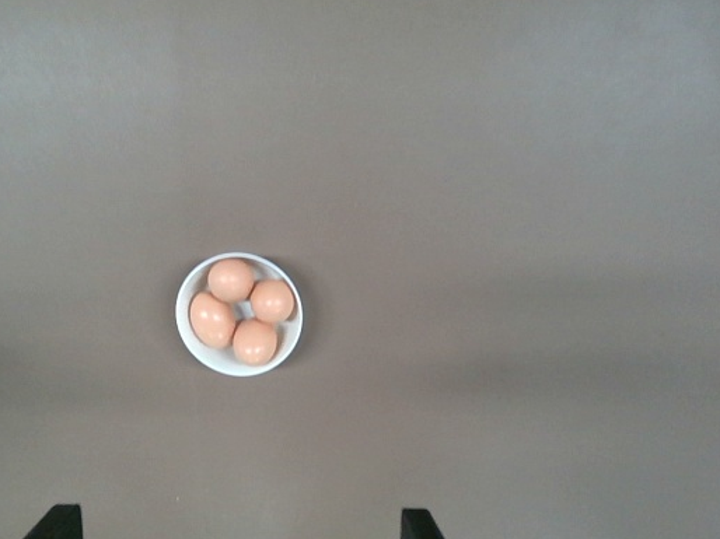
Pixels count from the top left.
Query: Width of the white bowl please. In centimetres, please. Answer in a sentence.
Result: From the image, the width of the white bowl is estimated at 12.1 centimeters.
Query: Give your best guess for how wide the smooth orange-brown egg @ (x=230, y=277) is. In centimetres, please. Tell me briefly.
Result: The width of the smooth orange-brown egg @ (x=230, y=277) is 4.2 centimeters.
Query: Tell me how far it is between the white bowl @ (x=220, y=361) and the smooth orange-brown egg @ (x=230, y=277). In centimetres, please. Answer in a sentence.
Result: The vector from the white bowl @ (x=220, y=361) to the smooth orange-brown egg @ (x=230, y=277) has a length of 8.9 centimeters.
